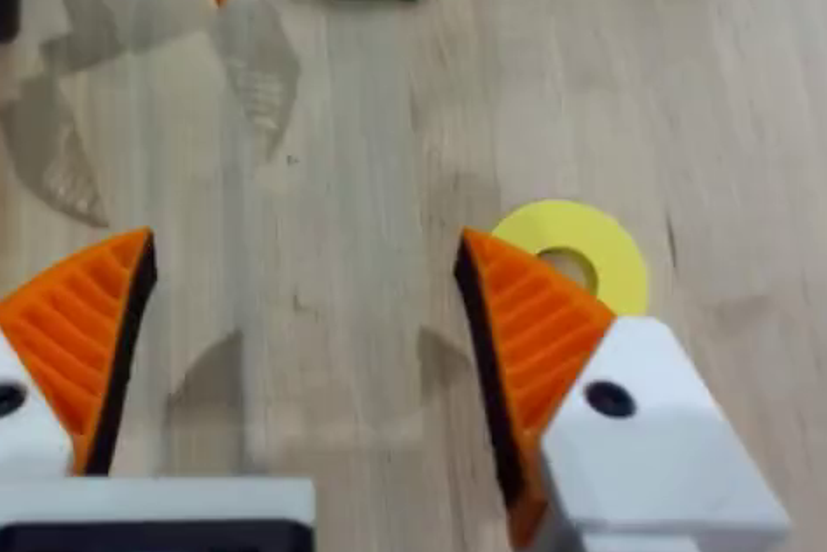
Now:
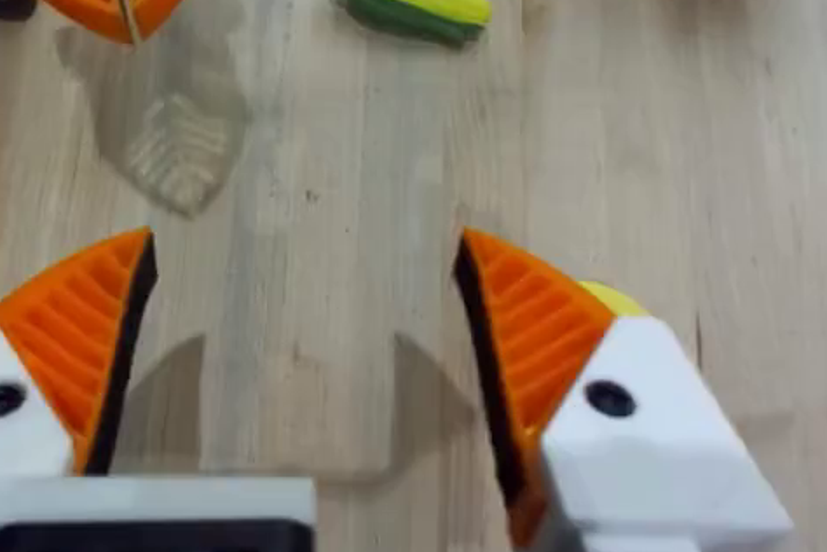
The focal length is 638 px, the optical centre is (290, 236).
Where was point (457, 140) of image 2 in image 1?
[422, 88]
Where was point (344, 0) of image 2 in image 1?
out of view
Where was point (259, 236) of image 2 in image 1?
[249, 205]
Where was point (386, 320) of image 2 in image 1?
[375, 264]
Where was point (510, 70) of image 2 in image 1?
[464, 14]
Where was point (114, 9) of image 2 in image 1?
moved
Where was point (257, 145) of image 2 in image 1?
[236, 122]
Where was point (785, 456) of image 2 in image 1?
[764, 335]
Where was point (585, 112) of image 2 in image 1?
[540, 42]
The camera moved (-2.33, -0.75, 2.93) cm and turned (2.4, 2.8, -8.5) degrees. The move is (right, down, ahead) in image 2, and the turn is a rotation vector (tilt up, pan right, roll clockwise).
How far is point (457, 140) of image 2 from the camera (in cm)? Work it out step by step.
Same point in image 1: (422, 88)
Lens distortion: small
Corrected for the turn = (422, 88) rotated by (-2.4, -2.8, 8.5) degrees = (407, 135)
Parallax in x = 407 - 457 = -50 px
Pixels from centre = 407 - 290 = 117 px
Depth = (focal length · move right - pixels from centre · move ahead) / parallax = (638 · (-2.33) - 117 · 2.93) / (-50) = (-1486.54 - 342.81) / (-50) = -1829.35 / (-50) = 36.6 cm
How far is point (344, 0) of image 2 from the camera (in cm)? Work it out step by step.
Same point in image 1: out of view, so can't triangulate
Depth by eye ≈ 38.6 cm
